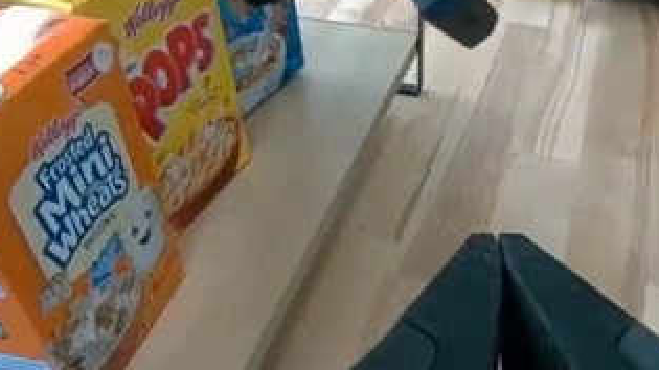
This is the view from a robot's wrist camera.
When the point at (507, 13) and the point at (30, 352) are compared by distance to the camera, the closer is the point at (30, 352).
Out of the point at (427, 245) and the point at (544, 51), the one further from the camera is the point at (544, 51).
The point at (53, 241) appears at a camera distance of 225 mm.
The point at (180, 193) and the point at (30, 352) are 100 mm apart.
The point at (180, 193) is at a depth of 318 mm.
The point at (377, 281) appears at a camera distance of 357 mm.
